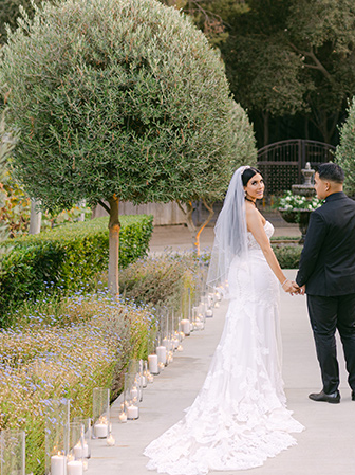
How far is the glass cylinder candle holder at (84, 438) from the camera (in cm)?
584.0
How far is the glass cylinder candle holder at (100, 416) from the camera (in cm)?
679.7
